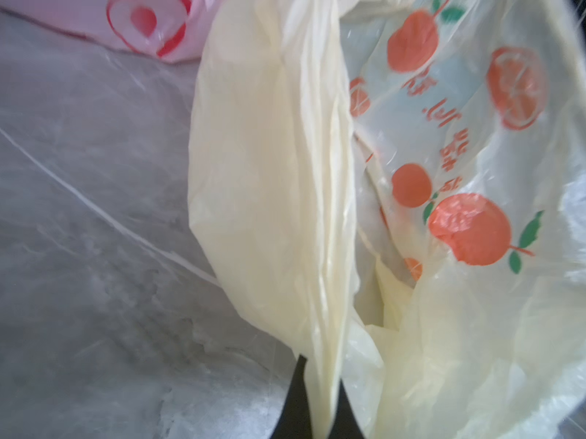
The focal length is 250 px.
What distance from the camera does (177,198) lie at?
20.8cm

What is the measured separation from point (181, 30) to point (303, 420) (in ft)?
0.856

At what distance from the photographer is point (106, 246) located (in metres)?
0.182

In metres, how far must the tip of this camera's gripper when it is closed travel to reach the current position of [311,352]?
0.021

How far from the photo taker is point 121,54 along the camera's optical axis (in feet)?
0.753

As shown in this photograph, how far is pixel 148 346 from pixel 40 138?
6.20 inches

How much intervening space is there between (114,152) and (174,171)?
0.043 metres

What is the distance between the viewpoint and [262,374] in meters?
0.188

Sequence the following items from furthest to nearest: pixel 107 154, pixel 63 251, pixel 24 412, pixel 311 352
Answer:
pixel 107 154
pixel 63 251
pixel 24 412
pixel 311 352

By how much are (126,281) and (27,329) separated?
5.0 cm

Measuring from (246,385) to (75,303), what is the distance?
0.399 feet

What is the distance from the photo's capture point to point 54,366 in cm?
15.6

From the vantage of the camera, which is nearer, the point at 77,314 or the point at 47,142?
the point at 77,314

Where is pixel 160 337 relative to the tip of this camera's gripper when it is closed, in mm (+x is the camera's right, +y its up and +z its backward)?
(-97, -25, -80)

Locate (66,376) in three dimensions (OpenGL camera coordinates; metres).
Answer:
(-0.131, -0.085, -0.156)

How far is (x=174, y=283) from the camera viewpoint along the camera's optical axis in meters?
0.188

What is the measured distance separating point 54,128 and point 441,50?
0.285 meters

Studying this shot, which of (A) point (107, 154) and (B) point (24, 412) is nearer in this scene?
(B) point (24, 412)

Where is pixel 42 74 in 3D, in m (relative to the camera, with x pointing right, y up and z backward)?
(-0.189, 0.103, -0.203)

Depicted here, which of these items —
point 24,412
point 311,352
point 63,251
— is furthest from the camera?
point 63,251

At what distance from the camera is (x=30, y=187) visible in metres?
0.179

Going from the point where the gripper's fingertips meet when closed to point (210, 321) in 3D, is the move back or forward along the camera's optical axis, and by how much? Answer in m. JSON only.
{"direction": "forward", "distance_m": 0.092}

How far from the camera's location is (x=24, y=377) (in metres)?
0.151

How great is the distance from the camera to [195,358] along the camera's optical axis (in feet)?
0.584

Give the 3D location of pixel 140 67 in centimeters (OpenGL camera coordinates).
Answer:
(-13.5, 12.7, -23.1)

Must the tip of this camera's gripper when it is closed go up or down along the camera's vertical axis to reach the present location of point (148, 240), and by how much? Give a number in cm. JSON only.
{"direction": "up", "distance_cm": 3.5}

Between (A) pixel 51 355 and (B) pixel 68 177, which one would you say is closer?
(A) pixel 51 355
